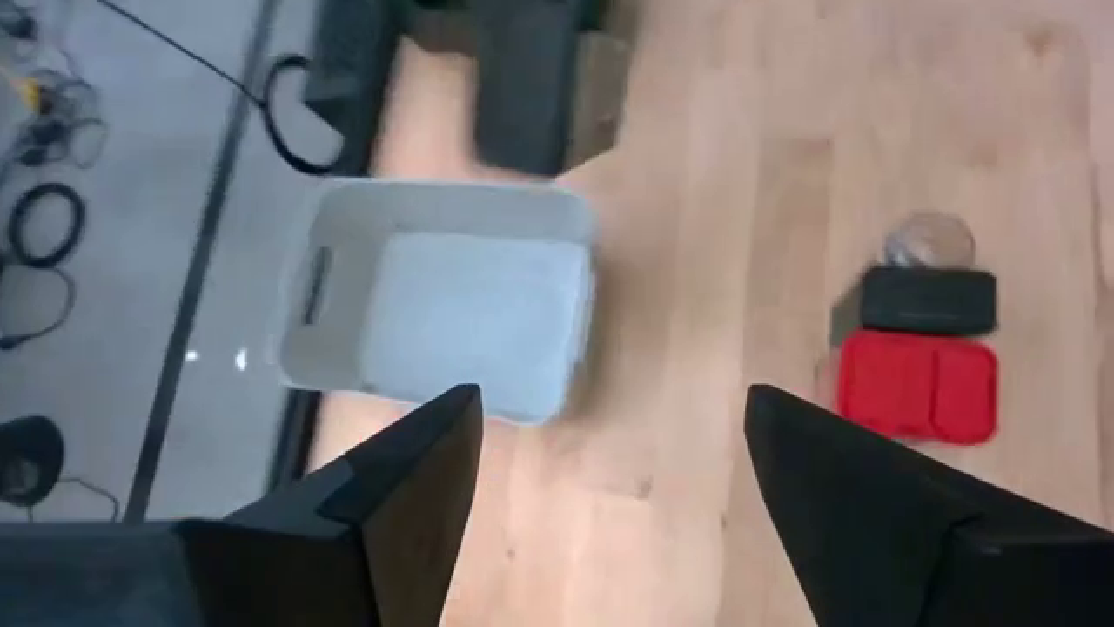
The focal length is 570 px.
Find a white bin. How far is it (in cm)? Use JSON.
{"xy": [442, 279], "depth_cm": 41.9}
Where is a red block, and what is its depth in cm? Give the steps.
Pixel: (918, 380)
Edges: (913, 437), (922, 337)
Span in the image = sqrt((922 - 913)**2 + (437 - 337)**2) = 100 px
Actual span ~ 4.6 cm
Distance from the camera = focal length * actual span / span in the image = 570 * 4.6 / 100 = 26.2 cm
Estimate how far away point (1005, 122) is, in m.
0.344
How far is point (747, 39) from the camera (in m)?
0.400
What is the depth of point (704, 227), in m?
0.379
